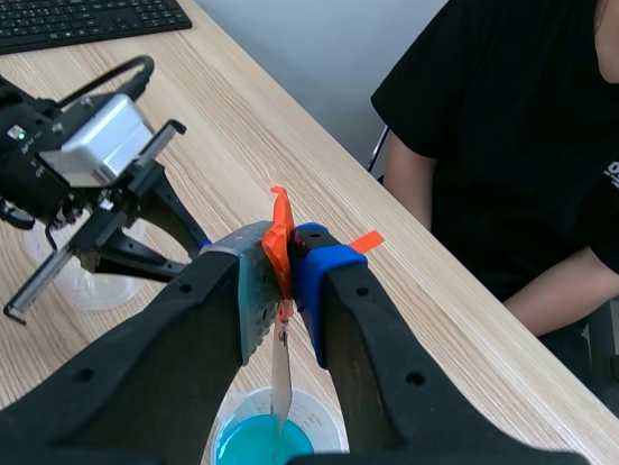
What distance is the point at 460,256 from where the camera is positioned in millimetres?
714

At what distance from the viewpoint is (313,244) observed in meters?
0.11

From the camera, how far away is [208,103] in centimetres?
63.7

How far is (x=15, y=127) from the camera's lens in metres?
0.26

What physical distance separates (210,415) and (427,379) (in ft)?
0.18

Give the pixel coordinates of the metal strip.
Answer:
[282,381]

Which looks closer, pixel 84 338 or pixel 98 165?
pixel 98 165

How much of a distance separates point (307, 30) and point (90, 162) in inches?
29.66

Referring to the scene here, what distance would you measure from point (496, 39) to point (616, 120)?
6.69 inches

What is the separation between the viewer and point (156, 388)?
0.240 feet

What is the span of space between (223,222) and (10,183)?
10.52 inches

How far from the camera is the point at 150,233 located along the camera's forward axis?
492mm

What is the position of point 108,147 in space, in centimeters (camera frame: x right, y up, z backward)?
(-9.8, 4.1, -21.7)

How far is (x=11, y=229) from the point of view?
0.46m

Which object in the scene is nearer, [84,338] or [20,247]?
[84,338]

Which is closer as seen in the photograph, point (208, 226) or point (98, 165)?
point (98, 165)

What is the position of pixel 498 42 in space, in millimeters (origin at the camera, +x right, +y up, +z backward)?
(230, 231, -518)

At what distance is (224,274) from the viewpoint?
96mm
